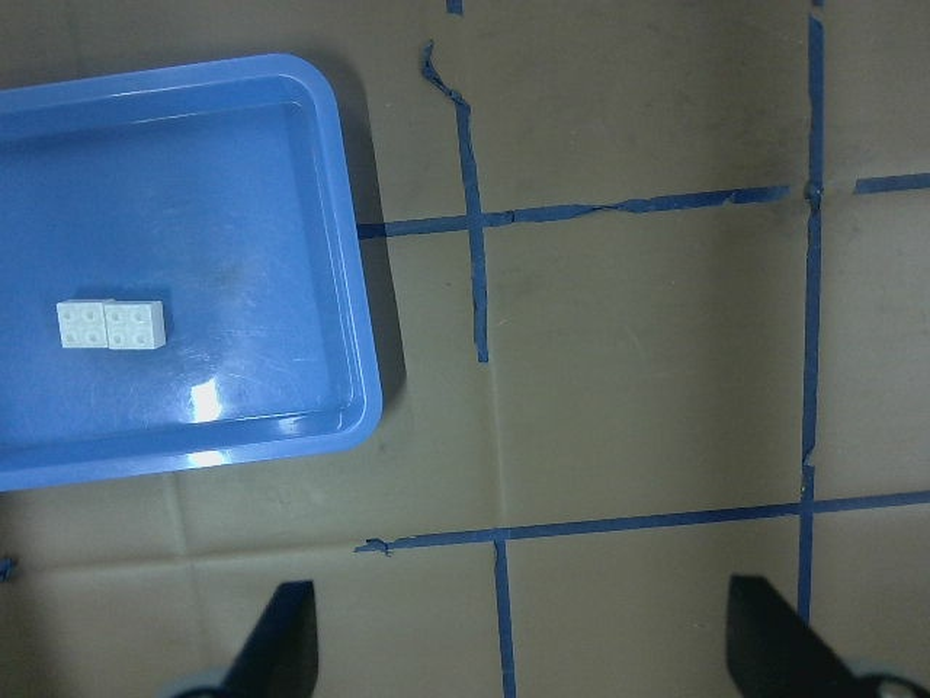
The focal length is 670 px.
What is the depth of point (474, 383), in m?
0.49
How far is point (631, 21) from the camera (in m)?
0.44
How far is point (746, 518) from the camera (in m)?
0.52
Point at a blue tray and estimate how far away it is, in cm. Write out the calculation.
Pixel: (185, 188)
Opposite edges: (146, 71), (193, 465)
Span in pixels = sqrt((193 - 146)^2 + (465 - 71)^2) = 397 px
True span: about 26.3 cm
Distance from the camera = focal length * true span / span in pixels = 670 * 26.3 / 397 = 44.4 cm
